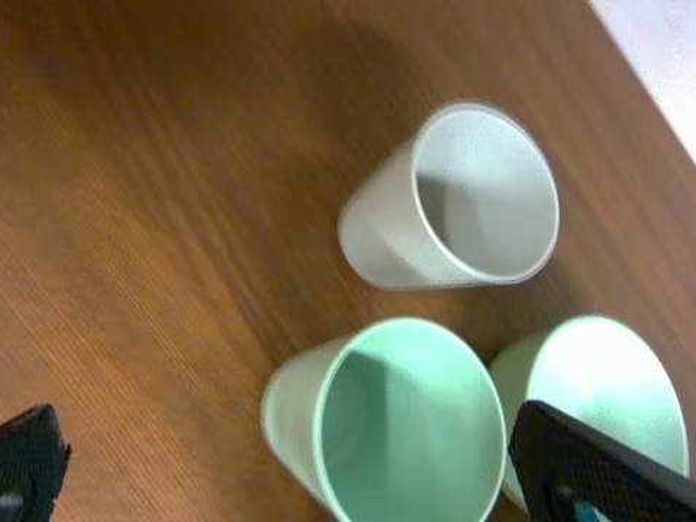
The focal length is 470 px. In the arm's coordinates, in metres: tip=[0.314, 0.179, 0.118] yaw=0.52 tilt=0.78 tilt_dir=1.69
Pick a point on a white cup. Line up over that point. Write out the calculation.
White cup: pixel (586, 367)
Where the gripper would land: (185, 401)
Offset right in the image ≈ 0.245 m
Offset up in the image ≈ 0.019 m
Image right, in the arm's axes = (cos(yaw), sin(yaw)) = (cos(0.52), sin(0.52)) = (0.868, 0.497)
Image up, in the arm's axes = (-sin(yaw), cos(yaw)) = (-0.497, 0.868)
Move = offset right × image right + offset up × image up = 0.245 × (0.868, 0.497) + 0.019 × (-0.497, 0.868) = (0.203, 0.138) m
Goal = tip + move = (0.314, 0.179) + (0.203, 0.138) = (0.517, 0.317) m
Distance to move = √(0.203² + 0.138²) = 0.245 m
Lined up before moving (within 0.02 m)? 0.245 ≥ 0.02, so no
